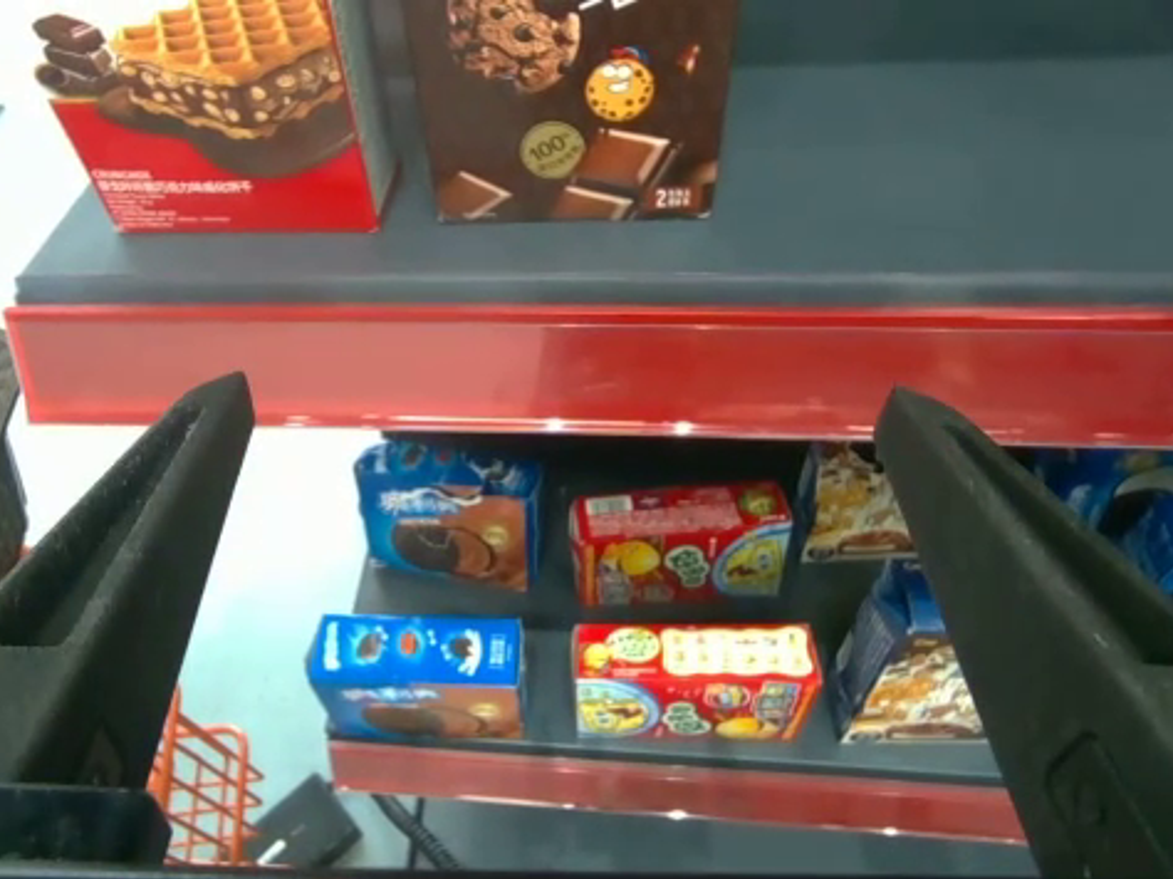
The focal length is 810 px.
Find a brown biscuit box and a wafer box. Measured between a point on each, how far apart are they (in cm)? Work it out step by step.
Brown biscuit box: at (575, 87), depth: about 23.2 cm
Wafer box: at (216, 100), depth: about 24.4 cm
Gap in the image plane: about 10.7 cm
Depth gap = 24.4 - 23.2 = 1.2 cm
Total distance = sqrt(gap in the image plane^2 + depth gap^2) = sqrt(10.7^2 + 1.2^2) = 10.8 cm
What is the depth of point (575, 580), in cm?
64.1
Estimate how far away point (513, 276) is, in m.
0.25
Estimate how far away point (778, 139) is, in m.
0.28
